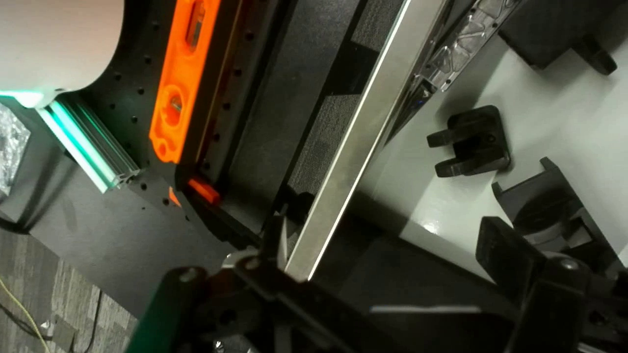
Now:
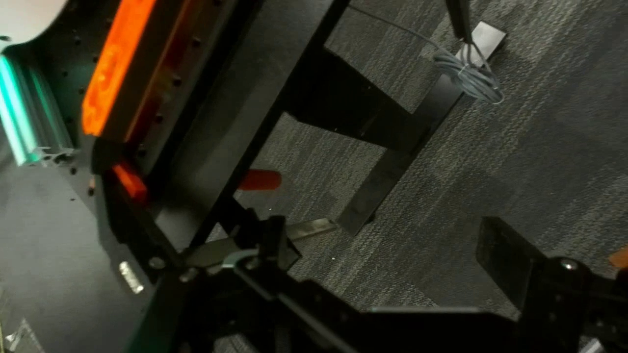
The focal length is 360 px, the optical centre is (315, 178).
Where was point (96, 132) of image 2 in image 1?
[176, 160]
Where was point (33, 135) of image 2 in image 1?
[108, 166]
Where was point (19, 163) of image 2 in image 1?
[102, 190]
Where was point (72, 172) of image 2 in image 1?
[143, 188]
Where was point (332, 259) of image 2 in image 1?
hidden
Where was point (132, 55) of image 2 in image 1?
[195, 97]
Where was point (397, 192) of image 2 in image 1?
hidden
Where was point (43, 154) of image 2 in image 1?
[119, 179]
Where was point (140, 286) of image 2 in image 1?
hidden
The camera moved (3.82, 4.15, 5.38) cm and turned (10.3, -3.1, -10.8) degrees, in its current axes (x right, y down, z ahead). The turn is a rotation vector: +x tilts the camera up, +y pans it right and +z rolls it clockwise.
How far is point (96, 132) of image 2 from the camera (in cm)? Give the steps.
In image 1: (176, 160)
Lens distortion: small
Corrected for the turn = (176, 160) rotated by (-10.3, 3.1, 10.8) degrees = (197, 201)
Disparity in x = 197 − 96 = 101 px
Pixels from centre = 197 − 315 = -118 px
Depth = (focal length × move right − pixels from centre × move ahead) / disparity = (360 × 3.82 − (-118) × 5.38) / 101 = (1375.2 − (-634.84)) / 101 = 2010.04 / 101 = 19.9 cm
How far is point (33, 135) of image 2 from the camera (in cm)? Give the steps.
In image 1: (108, 166)
Lens distortion: small
Corrected for the turn = (108, 166) rotated by (-10.3, 3.1, 10.8) degrees = (133, 194)
Disparity in x = 133 − 33 = 100 px
Pixels from centre = 133 − 315 = -182 px
Depth = (focal length × move right − pixels from centre × move ahead) / disparity = (360 × 3.82 − (-182) × 5.38) / 100 = (1375.2 − (-979.16)) / 100 = 2354.36 / 100 = 23.5 cm
